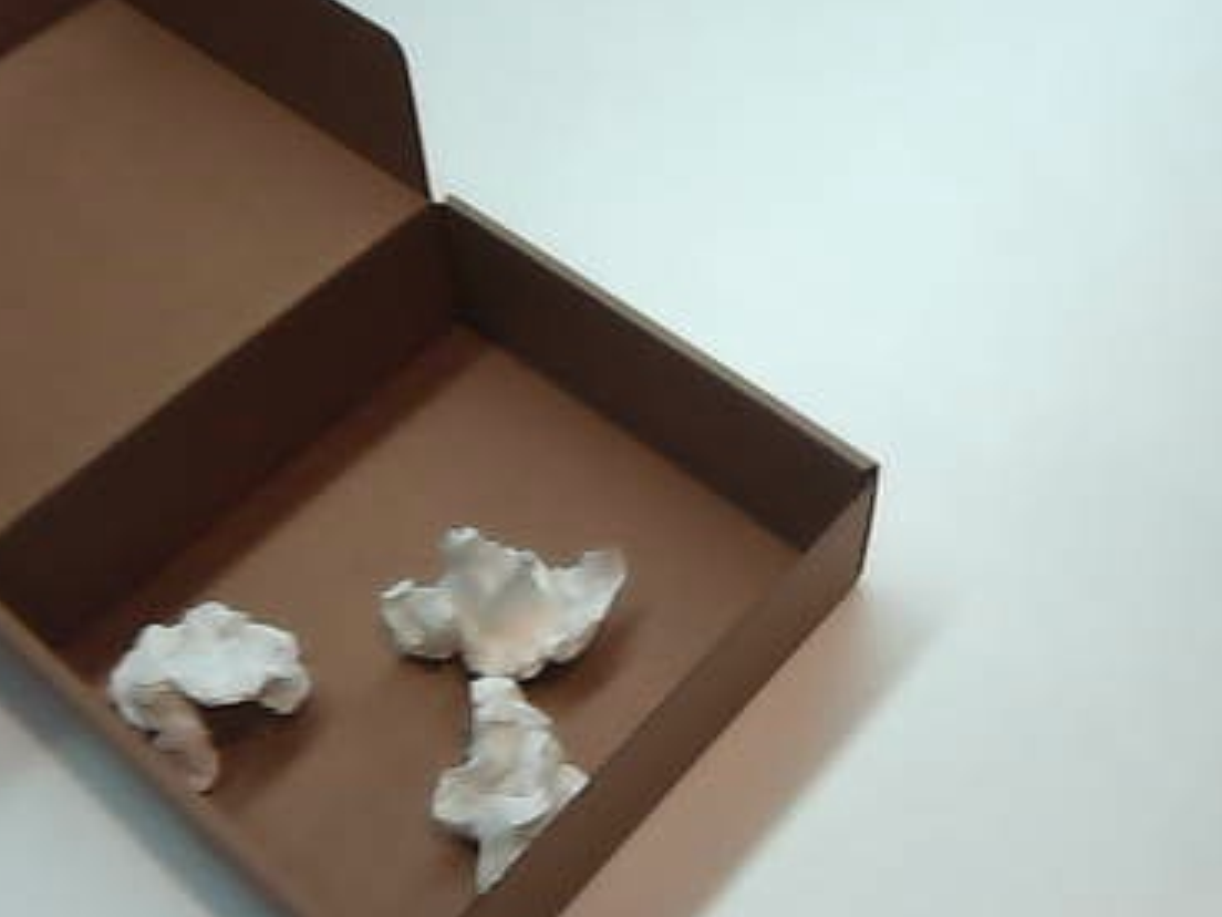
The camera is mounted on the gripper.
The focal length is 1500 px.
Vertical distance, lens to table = 43.1 centimetres
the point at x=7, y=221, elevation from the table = 5.9 centimetres
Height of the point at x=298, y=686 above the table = 1.6 centimetres
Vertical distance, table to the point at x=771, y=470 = 3.3 centimetres
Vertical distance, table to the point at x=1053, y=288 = 0.0 centimetres
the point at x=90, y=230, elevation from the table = 6.0 centimetres
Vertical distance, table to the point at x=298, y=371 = 3.5 centimetres
